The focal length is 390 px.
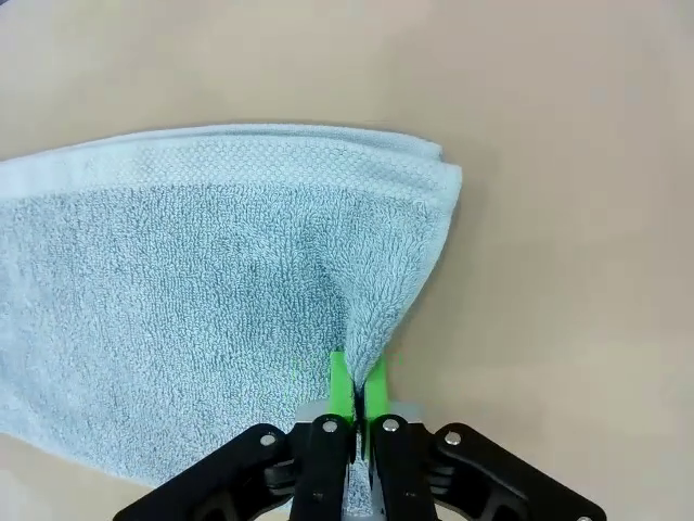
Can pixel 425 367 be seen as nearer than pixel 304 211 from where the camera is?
No

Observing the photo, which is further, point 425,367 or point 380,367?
point 425,367

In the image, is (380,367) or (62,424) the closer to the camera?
(380,367)

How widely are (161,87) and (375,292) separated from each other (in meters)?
0.12

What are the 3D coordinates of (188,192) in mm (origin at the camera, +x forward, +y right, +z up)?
(141, -62, 30)

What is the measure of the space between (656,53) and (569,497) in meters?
0.18

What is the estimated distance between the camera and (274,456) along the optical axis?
0.09m

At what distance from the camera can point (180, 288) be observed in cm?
15.0

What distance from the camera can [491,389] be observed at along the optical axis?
0.16 m

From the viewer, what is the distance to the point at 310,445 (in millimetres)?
94

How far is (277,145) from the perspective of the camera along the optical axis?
0.13 m

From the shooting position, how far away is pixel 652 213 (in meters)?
0.13

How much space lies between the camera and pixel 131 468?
7.05 inches

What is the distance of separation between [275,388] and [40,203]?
14.7 centimetres

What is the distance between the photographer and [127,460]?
0.585 ft

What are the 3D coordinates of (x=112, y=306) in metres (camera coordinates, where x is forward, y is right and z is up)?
(0.157, -0.108, -0.017)

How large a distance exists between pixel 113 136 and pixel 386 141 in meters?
0.12

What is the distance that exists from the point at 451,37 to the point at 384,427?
5.28 inches

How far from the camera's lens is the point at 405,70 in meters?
0.13

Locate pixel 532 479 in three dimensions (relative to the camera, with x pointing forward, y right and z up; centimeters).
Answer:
(7.7, 4.4, -5.0)

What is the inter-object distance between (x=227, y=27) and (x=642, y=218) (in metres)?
0.19
